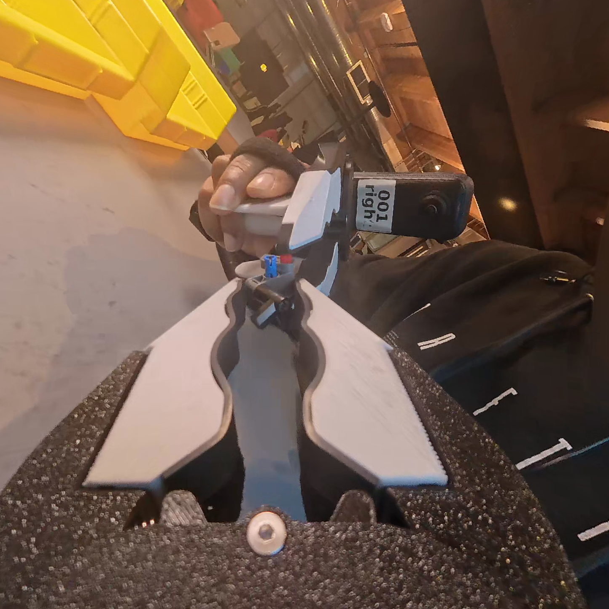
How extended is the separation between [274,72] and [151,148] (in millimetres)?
4943

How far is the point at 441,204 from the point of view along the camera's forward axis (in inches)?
9.83

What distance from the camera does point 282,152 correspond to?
0.201 metres

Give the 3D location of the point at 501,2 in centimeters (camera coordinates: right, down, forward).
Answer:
(167.2, -260.2, 322.4)

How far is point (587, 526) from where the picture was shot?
19.7 cm

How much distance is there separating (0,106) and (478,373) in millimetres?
390

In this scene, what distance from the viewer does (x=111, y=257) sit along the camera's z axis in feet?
0.725

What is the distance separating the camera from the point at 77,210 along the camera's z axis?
8.58 inches

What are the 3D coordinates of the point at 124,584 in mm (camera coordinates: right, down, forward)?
(-25, 38, 43)

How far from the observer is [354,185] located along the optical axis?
278 mm

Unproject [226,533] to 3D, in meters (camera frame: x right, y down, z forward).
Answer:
(-0.012, 0.035, 0.050)

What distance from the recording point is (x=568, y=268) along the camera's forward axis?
33.8 cm

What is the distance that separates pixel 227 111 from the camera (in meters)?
0.525

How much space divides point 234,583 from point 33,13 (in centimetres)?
45.3

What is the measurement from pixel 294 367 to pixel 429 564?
0.359m

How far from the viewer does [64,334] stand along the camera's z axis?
15.5cm

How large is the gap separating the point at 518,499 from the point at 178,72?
0.404m
